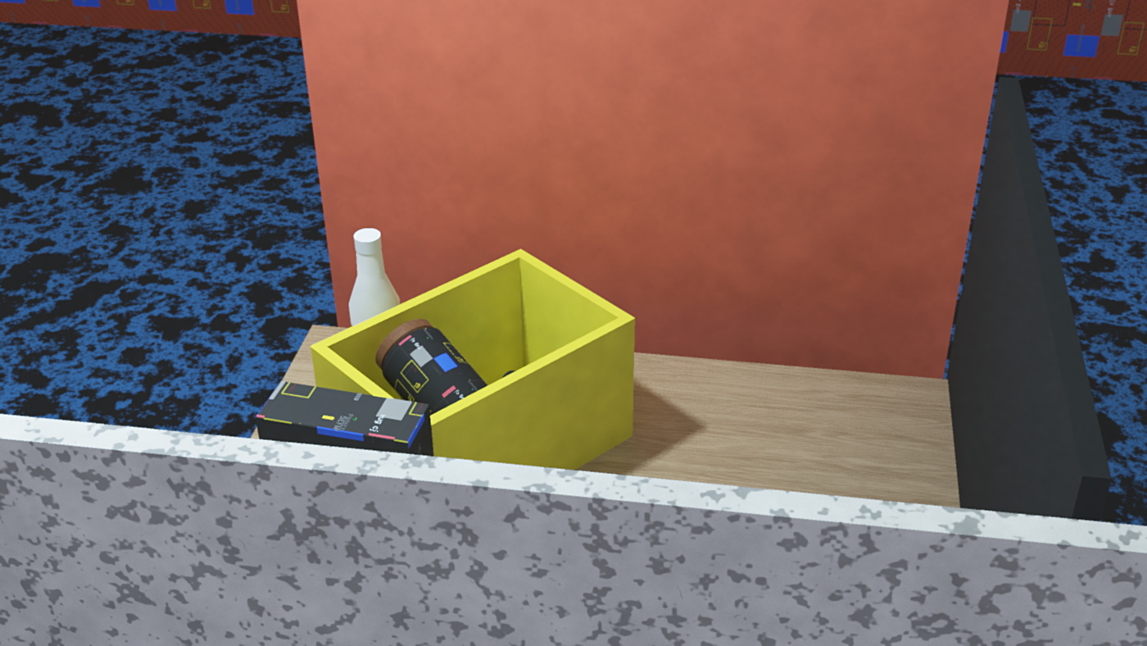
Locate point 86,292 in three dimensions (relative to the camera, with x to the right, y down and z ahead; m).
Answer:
(-1.159, -0.073, 3.356)

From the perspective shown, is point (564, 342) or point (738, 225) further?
point (738, 225)

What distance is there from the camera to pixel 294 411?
1.39 m

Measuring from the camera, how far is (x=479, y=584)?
79.0 cm

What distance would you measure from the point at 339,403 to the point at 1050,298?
2.211 ft

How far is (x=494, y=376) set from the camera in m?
1.76

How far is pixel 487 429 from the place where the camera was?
149.3cm

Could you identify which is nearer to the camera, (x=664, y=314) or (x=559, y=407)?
(x=559, y=407)

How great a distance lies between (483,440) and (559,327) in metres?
0.24

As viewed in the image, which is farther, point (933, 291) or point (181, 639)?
point (933, 291)

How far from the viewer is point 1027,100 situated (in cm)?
416.4

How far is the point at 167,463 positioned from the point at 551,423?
814 millimetres

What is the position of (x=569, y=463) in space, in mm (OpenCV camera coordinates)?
(-4, 161, 1619)

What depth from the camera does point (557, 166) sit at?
182.4 cm

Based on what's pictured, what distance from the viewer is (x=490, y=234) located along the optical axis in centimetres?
189.8

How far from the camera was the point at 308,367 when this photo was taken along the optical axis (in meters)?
1.80

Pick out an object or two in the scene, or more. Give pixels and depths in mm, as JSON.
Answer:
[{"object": "jar", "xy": [426, 366], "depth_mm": 1510}]

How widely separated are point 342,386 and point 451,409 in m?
0.14
